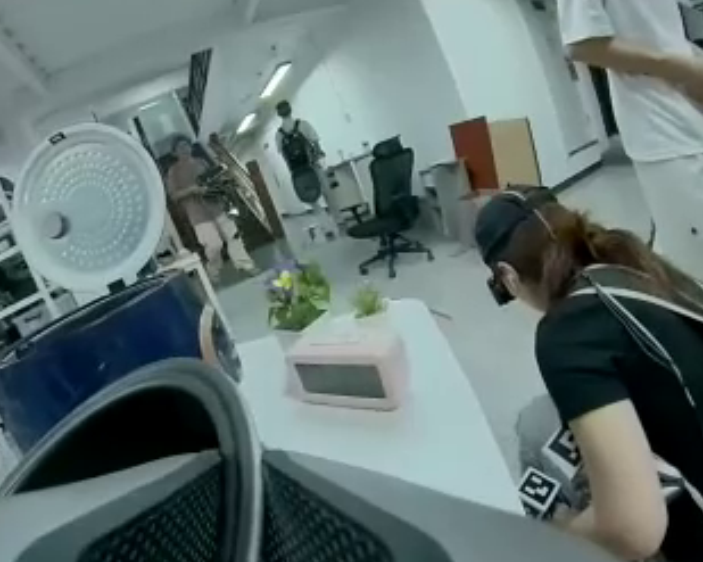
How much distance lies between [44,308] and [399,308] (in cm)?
292.8

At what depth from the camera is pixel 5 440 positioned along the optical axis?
1449 millimetres

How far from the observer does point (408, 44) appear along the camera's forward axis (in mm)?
3001

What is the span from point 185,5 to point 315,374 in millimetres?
3433

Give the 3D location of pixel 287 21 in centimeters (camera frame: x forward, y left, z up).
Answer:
(307.3, 50.3, 269.3)

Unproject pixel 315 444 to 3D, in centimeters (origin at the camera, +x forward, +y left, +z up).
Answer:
(34.6, 3.2, -17.4)

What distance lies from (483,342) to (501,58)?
2.87 meters

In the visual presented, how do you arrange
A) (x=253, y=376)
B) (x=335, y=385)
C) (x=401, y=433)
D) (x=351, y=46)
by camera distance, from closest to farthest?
(x=401, y=433) < (x=335, y=385) < (x=253, y=376) < (x=351, y=46)

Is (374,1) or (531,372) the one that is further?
(374,1)

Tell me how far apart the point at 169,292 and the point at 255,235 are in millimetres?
5229

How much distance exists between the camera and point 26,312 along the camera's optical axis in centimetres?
199.6

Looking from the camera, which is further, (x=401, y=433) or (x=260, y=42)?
(x=260, y=42)

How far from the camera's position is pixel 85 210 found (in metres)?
0.42

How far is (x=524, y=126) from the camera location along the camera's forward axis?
3035 mm

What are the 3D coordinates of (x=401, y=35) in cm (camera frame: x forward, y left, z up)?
(299.6, -59.3, 231.0)

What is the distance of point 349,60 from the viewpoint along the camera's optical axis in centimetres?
374.6

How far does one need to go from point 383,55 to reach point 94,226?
372.3cm

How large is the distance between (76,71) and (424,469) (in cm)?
375.1

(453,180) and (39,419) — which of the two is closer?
(39,419)

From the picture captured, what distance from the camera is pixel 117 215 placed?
0.44 meters

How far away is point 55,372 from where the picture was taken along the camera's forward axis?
217 millimetres

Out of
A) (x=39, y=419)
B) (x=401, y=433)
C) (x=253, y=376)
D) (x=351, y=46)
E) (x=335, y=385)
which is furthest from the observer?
(x=351, y=46)

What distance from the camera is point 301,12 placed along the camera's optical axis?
3.04 meters
